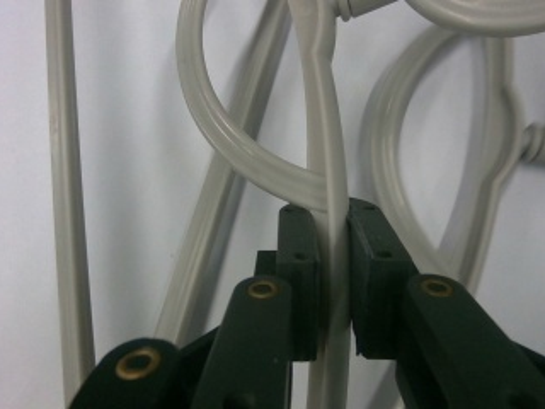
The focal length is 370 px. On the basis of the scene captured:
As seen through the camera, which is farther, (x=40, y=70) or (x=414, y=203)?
(x=40, y=70)

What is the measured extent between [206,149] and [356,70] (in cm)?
7.2

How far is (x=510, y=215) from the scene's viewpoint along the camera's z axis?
129 mm

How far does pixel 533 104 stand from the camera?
13.9cm

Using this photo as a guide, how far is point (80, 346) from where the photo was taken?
0.104m

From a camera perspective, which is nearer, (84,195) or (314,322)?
(314,322)

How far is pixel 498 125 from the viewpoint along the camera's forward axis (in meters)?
0.136

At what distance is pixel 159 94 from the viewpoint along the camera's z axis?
0.170 meters

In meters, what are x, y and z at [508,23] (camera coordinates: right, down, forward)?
(0.055, -0.043, 0.083)

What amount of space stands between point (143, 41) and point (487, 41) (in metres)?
0.154

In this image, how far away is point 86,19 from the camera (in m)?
0.190

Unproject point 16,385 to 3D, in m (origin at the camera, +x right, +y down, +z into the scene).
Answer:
(-0.095, 0.068, 0.143)

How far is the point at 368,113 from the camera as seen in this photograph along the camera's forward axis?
0.150 m

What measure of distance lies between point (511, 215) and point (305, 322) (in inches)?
3.90

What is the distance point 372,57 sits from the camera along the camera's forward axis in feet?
0.515

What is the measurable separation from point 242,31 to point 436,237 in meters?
0.125

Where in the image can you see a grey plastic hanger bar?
(327,154)
